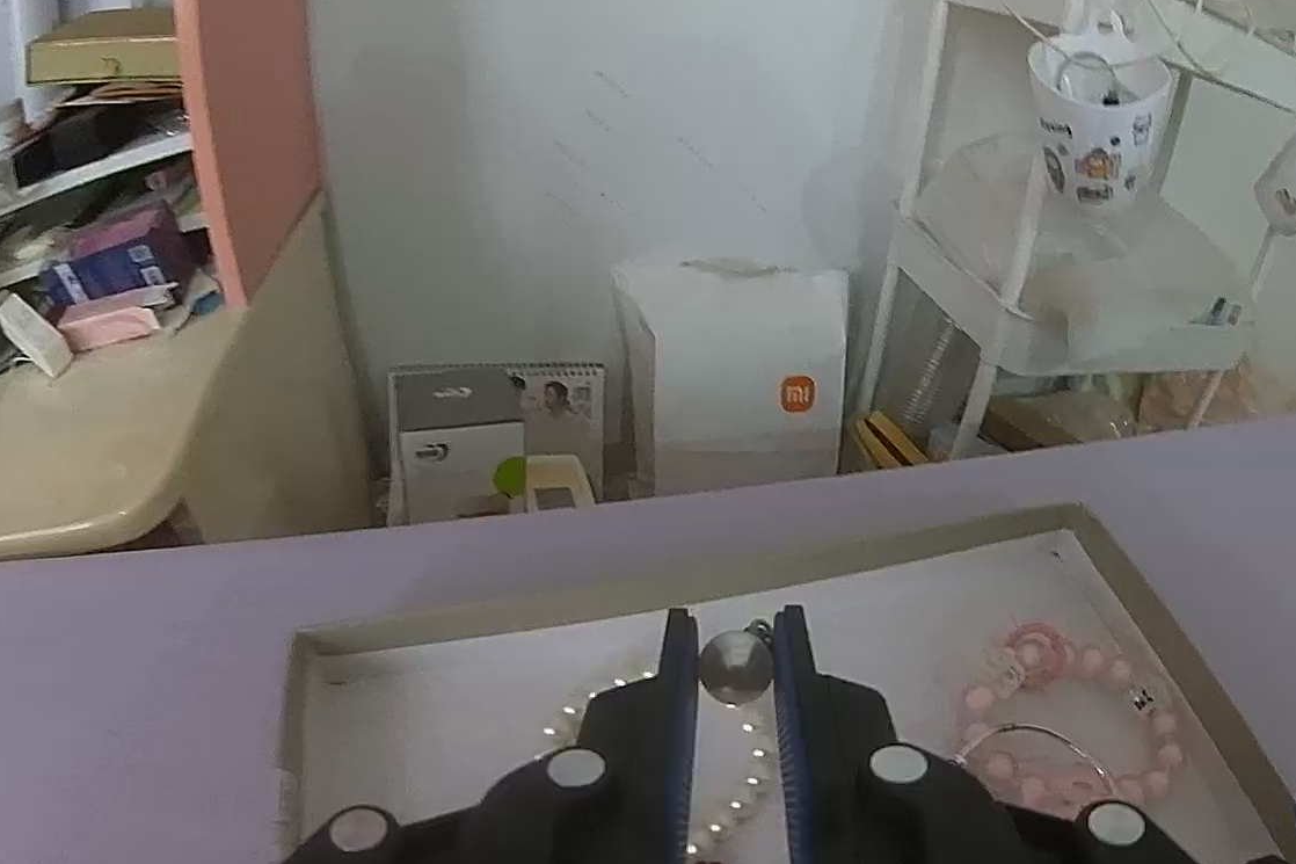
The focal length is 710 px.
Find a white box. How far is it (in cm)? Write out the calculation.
Pixel: (740, 385)
Endpoints: (625, 379), (846, 362)
Apparent size = sqrt((846 - 625)^2 + (379 - 362)^2) = 222 px
Actual size ≈ 24.2 cm
Depth = focal length * actual size / apparent size = 710 * 24.2 / 222 = 77.4 cm
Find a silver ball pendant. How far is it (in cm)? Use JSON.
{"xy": [736, 669], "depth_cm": 12.4}
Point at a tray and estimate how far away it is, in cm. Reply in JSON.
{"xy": [298, 721], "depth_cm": 17.4}
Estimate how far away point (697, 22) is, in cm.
58.0
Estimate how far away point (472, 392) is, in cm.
50.1
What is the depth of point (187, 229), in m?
0.369
